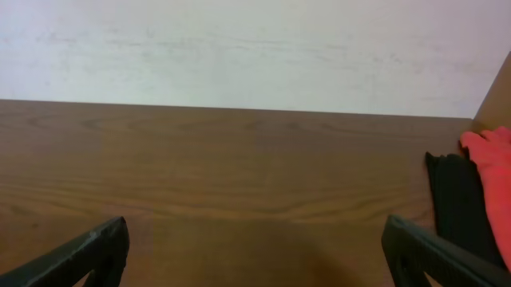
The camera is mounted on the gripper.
**Question:** How far sideways must you move the gripper to be aligned with the black garment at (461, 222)? A rough figure will do.
**Answer:** Right: 0.26 m

**Question:** What forward advance puts the fingertips level with the black garment? A rough figure will do.
**Answer:** 0.18 m

